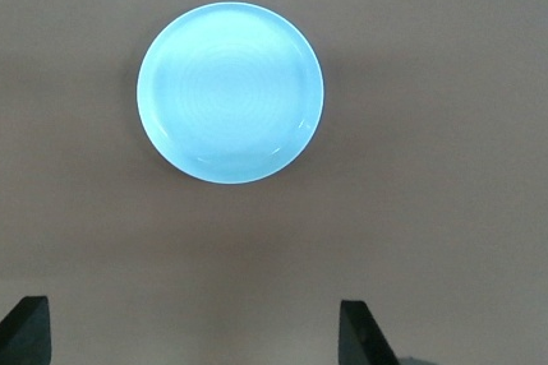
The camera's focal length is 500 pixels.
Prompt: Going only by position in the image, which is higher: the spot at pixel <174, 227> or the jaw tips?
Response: The spot at pixel <174, 227>.

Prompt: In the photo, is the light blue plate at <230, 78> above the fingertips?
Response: Yes.

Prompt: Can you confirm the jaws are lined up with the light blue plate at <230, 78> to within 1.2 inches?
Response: no

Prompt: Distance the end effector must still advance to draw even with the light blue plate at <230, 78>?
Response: About 34.4 centimetres.

